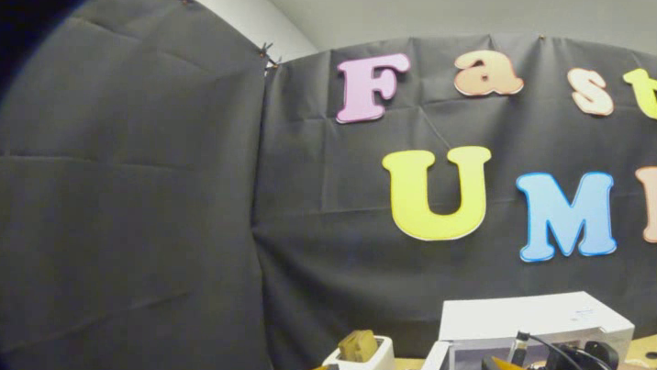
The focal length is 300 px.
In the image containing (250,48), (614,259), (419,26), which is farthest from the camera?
(419,26)

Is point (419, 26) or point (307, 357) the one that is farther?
point (419, 26)

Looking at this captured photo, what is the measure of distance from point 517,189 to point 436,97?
470 millimetres

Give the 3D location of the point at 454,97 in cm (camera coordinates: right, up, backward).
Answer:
(42.4, 37.4, -94.7)

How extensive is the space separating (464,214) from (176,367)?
1.025 m

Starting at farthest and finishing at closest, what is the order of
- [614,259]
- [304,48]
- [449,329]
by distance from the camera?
[304,48] → [614,259] → [449,329]

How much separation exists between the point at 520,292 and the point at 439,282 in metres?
0.283

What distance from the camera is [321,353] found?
90.1 centimetres

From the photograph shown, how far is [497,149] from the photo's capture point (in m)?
0.852

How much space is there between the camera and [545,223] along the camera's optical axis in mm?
741

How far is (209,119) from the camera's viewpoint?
3.107 ft

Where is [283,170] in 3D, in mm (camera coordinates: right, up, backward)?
(-165, 64, -1071)

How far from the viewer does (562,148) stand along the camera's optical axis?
0.764 metres

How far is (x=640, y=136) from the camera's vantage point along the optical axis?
626 mm

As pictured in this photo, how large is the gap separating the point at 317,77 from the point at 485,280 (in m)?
1.082

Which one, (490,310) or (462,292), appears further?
(462,292)

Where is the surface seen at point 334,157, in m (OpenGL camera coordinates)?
(0.018, 0.110, -1.032)

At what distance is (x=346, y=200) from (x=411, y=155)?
0.274m

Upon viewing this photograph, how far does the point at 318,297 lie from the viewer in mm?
929

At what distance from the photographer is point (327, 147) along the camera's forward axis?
1052 mm

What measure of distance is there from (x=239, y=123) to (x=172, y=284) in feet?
2.183

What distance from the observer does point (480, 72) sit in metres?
0.934

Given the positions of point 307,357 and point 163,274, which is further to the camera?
point 307,357
